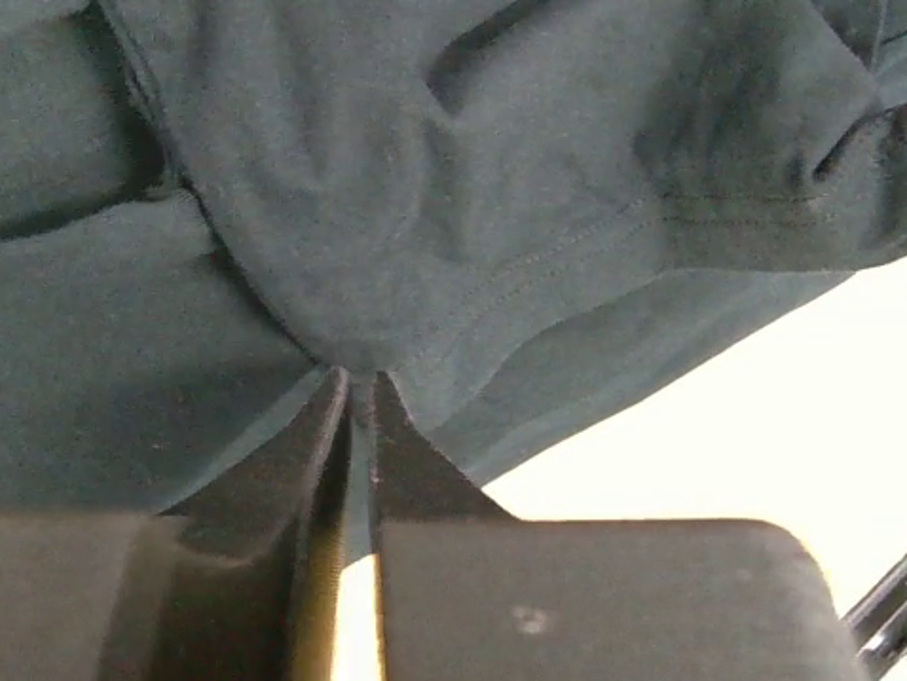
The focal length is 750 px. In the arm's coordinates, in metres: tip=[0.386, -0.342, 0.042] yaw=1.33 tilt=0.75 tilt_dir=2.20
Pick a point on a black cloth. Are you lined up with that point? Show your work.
Black cloth: pixel (166, 120)
Spot straight below the gripper: (341, 371)
Error right in the picture ≈ -0.033 m
Error up in the picture ≈ 0.054 m
Picture right, in the arm's axes = (cos(yaw), sin(yaw)) = (cos(1.33), sin(1.33)) = (0.238, 0.971)
Picture up, in the arm's axes = (-sin(yaw), cos(yaw)) = (-0.971, 0.238)
Move = error right × picture right + error up × picture up = -0.033 × (0.238, 0.971) + 0.054 × (-0.971, 0.238) = (-0.060, -0.019) m
New position = tip + move = (0.386, -0.342) + (-0.060, -0.019) = (0.326, -0.361) m
Length of the move = √((-0.060)² + (-0.019)²) = 0.063 m
Lined up (within 0.02 m)? 0.063 ≥ 0.02, so no
